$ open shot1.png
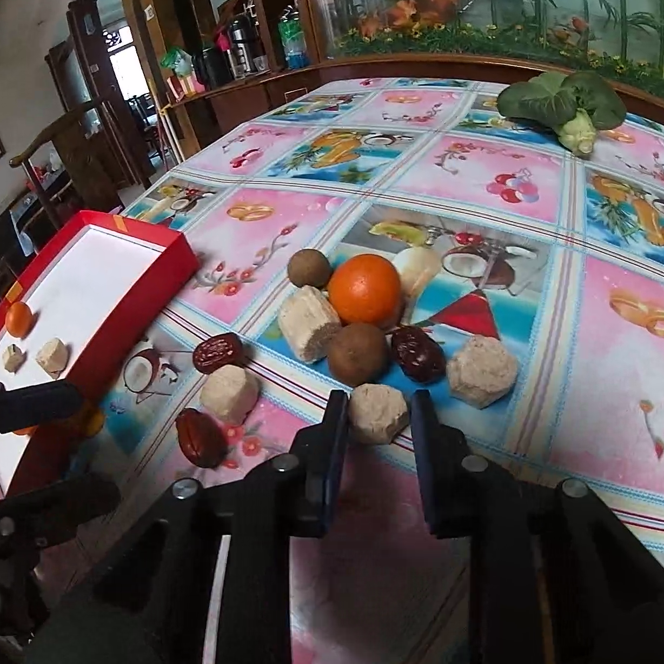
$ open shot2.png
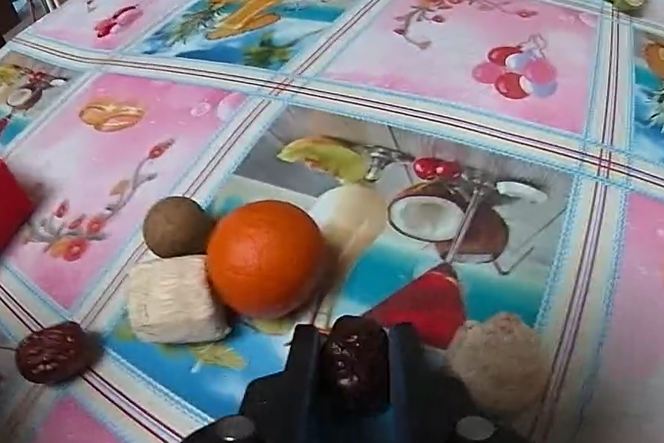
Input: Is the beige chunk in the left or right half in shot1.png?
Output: right
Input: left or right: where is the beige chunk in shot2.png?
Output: left
